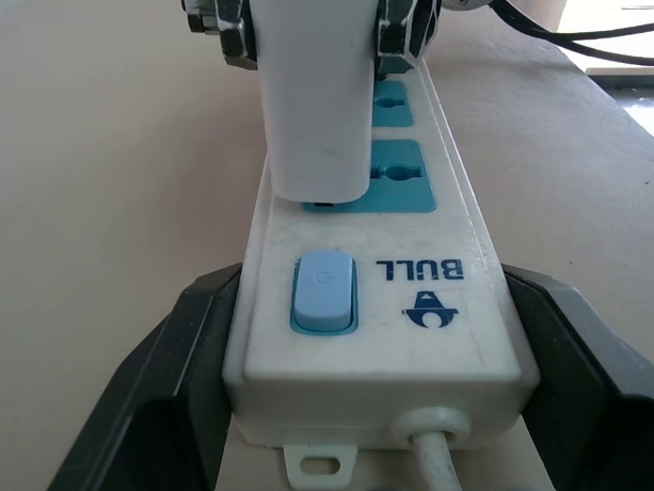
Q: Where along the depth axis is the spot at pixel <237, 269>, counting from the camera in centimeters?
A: 9.6
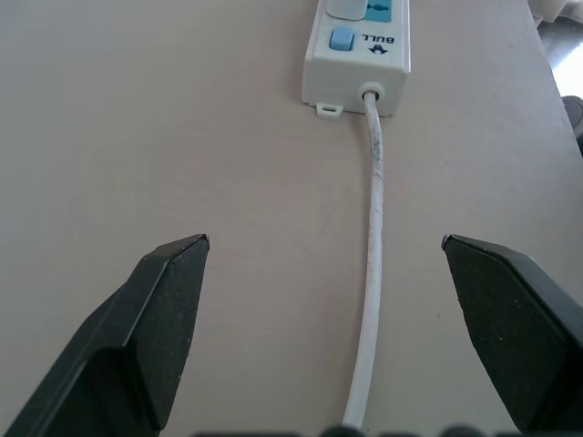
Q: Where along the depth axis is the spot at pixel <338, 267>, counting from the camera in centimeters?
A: 16.3
